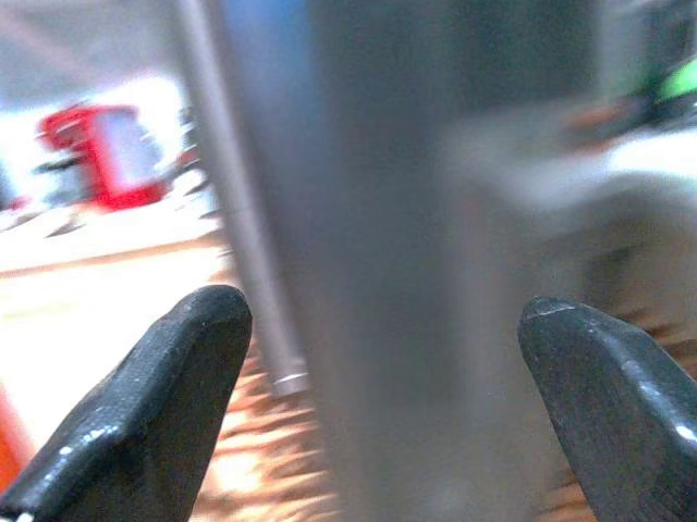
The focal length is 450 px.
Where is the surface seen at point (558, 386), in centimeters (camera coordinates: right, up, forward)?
(4.0, -2.5, 8.6)

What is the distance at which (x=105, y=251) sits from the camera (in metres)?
0.875

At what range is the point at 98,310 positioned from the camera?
882 mm

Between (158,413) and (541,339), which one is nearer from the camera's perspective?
(158,413)

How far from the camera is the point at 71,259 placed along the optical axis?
87.4cm

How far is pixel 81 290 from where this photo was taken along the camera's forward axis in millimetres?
896

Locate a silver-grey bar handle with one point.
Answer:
(234,219)

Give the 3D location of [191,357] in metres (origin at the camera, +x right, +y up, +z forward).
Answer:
(-0.026, -0.016, 0.073)

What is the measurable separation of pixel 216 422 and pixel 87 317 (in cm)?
96.2

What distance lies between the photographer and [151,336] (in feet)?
0.247

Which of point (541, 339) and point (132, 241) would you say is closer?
point (541, 339)

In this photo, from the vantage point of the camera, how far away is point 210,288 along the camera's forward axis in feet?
0.306

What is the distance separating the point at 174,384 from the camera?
0.067m

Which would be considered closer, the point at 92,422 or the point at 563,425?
the point at 92,422

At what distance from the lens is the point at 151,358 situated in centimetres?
6.9

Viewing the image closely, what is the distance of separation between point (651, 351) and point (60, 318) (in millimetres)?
1035

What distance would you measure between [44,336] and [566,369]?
104.6cm
